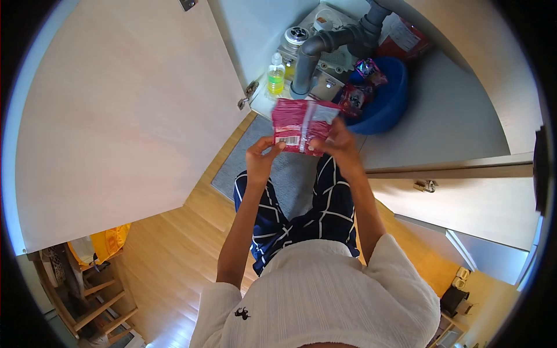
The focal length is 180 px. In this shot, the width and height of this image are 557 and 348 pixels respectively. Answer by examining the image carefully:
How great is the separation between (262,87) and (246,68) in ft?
0.57

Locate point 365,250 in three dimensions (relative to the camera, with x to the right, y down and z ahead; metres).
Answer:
(0.206, 0.179, 0.334)

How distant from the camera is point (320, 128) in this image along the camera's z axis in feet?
1.10

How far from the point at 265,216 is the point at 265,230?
0.142 feet

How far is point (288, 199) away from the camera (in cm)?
77.1

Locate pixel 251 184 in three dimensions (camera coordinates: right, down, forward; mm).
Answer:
(-45, 27, 356)

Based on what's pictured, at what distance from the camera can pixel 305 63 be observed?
0.35 meters

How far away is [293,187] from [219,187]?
1.097 feet

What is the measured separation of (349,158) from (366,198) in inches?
3.45

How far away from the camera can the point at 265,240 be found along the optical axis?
514 millimetres

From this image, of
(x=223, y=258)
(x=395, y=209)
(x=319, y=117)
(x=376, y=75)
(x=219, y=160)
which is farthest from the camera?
(x=219, y=160)

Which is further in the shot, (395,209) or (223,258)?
(395,209)

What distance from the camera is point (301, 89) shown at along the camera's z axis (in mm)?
485

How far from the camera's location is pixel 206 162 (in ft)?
2.02

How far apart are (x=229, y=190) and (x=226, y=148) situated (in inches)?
7.58

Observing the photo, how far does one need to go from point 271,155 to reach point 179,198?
1.379ft

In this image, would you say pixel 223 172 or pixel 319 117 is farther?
pixel 223 172

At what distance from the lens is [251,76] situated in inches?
20.29

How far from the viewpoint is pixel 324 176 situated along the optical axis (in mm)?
565

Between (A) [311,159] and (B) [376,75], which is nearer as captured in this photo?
(B) [376,75]

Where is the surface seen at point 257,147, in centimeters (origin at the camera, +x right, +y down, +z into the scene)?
(-3.5, -4.9, 37.1)

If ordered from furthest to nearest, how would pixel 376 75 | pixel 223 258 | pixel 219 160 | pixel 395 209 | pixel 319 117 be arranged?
1. pixel 219 160
2. pixel 395 209
3. pixel 376 75
4. pixel 223 258
5. pixel 319 117

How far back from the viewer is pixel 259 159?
14.24 inches
